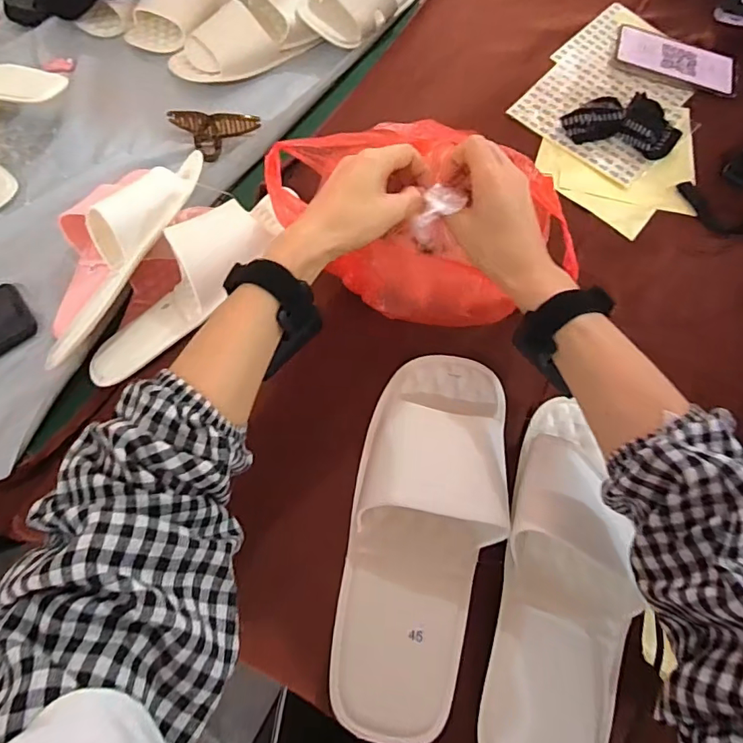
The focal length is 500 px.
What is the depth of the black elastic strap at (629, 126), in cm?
59.4
